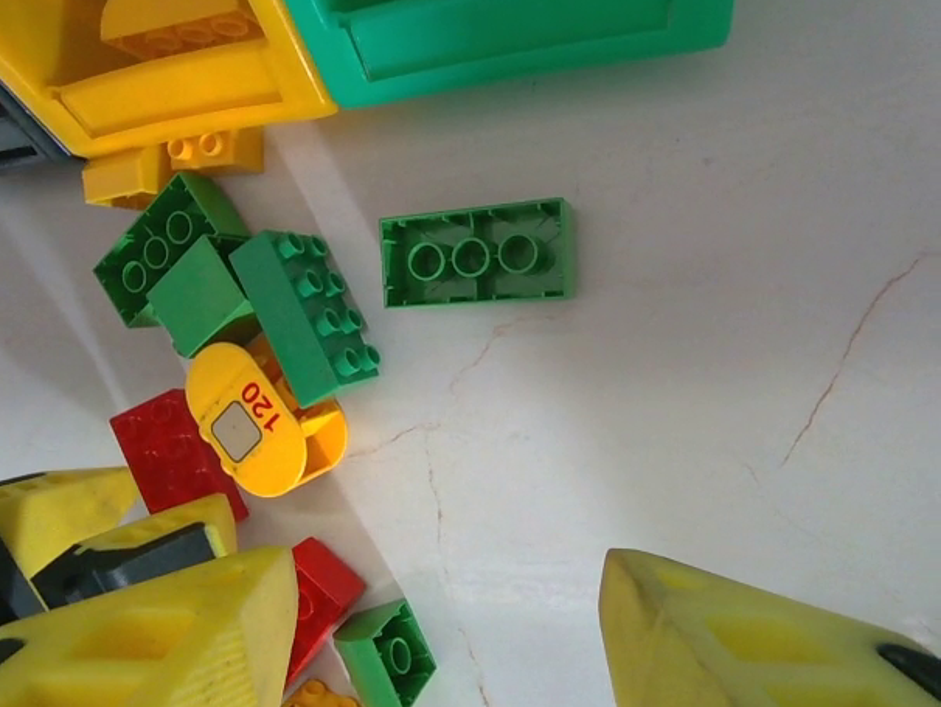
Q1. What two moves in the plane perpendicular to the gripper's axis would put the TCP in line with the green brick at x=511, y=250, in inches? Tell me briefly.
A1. Jog 0.8 inches right and 0.6 inches up.

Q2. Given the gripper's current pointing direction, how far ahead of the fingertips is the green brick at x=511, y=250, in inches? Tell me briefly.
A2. 4.9 inches in the pointing direction.

